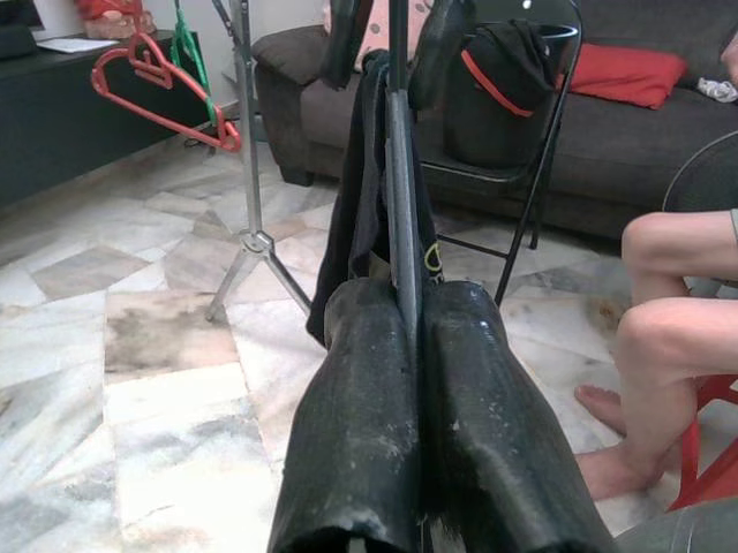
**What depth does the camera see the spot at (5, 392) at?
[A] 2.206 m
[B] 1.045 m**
[B]

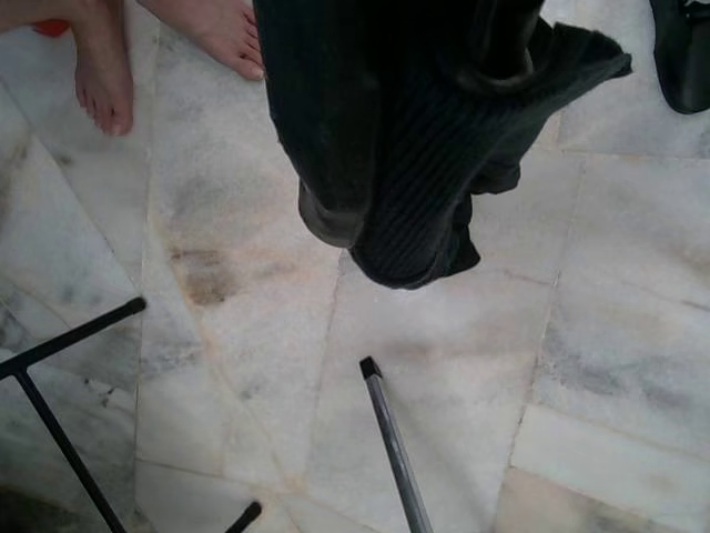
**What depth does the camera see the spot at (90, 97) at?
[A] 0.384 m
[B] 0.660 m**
[B]

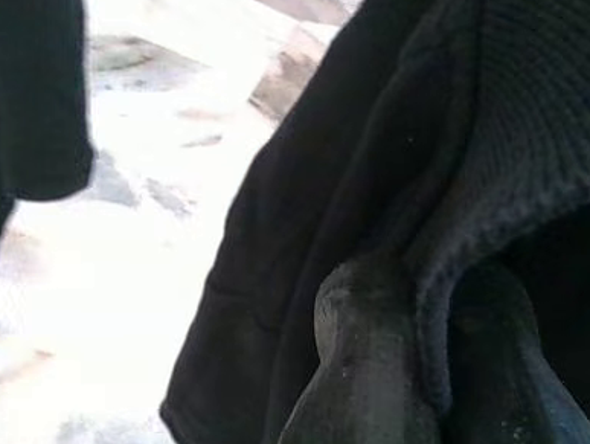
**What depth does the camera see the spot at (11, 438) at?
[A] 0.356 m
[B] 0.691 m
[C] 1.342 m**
[B]

